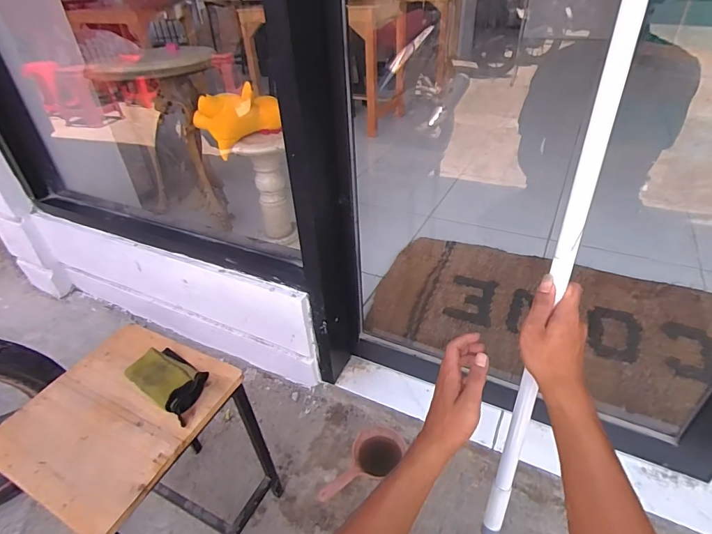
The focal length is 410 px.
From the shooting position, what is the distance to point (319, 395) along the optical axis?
1.140 metres

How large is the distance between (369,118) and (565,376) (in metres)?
2.399

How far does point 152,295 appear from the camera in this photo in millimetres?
1269

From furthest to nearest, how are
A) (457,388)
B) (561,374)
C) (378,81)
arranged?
(378,81)
(457,388)
(561,374)

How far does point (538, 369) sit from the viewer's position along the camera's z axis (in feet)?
1.488

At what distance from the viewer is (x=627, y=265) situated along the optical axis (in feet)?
4.779

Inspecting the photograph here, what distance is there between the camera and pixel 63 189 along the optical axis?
140.2 cm

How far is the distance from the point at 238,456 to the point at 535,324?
0.847 meters

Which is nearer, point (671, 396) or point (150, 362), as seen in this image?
point (150, 362)

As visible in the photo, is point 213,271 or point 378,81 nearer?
point 213,271

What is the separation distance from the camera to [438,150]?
2576mm

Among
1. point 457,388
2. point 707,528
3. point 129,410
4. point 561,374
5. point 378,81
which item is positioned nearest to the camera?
point 561,374

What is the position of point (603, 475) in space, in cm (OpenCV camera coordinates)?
(22.8, 19.2, 38.2)

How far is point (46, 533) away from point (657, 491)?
132.3 cm

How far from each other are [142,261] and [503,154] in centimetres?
198.5

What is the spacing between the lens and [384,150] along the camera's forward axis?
2.568 meters

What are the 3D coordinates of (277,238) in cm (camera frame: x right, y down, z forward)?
(-30.8, -11.3, 161.7)

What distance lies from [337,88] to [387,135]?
1836 mm

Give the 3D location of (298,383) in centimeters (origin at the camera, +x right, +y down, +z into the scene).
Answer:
(-16.1, 32.9, 116.7)

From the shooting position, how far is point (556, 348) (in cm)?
45.3

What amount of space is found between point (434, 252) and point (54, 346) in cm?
134.3

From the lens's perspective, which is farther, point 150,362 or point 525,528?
point 525,528

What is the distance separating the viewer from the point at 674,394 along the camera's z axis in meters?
1.022
